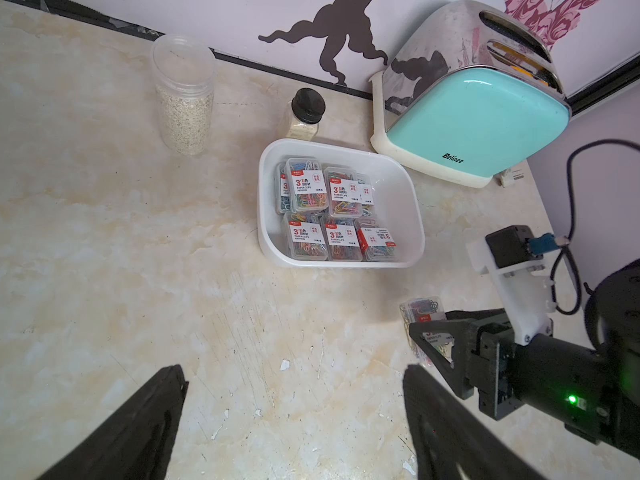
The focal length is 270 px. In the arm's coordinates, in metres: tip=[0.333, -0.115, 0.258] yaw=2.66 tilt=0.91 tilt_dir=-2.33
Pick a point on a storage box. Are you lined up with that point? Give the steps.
Storage box: at (413, 195)
Spot straight below the gripper: (218, 361)
Gap right in the image ≈ 0.265 m
Gap up in the image ≈ 0.214 m
Image right, in the arm's axes = (cos(yaw), sin(yaw)) = (cos(2.66), sin(2.66)) = (-0.886, 0.463)
Image up, in the arm's axes = (-sin(yaw), cos(yaw)) = (-0.463, -0.886)
Move = gap right × image right + gap up × image up = 0.265 × (-0.886, 0.463) + 0.214 × (-0.463, -0.886) = (-0.334, -0.067) m
New position = tip + move = (0.333, -0.115) + (-0.334, -0.067) = (-0.001, -0.182) m
Distance to move = √((-0.334)² + (-0.067)²) = 0.341 m
Lined up (within 0.02 m)? 0.341 ≥ 0.02, so no
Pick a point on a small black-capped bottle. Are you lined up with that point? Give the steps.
Small black-capped bottle: at (307, 112)
Spot straight below the gripper: (218, 361)
Gap right in the image ≈ 0.073 m
Gap up in the image ≈ 0.265 m
Image right, in the arm's axes = (cos(yaw), sin(yaw)) = (cos(2.66), sin(2.66)) = (-0.886, 0.463)
Image up, in the arm's axes = (-sin(yaw), cos(yaw)) = (-0.463, -0.886)
Move = gap right × image right + gap up × image up = 0.073 × (-0.886, 0.463) + 0.265 × (-0.463, -0.886) = (-0.187, -0.201) m
New position = tip + move = (0.333, -0.115) + (-0.187, -0.201) = (0.146, -0.316) m
Distance to move = √((-0.187)² + (-0.201)²) = 0.275 m
Lined up (within 0.02 m)? 0.275 ≥ 0.02, so no
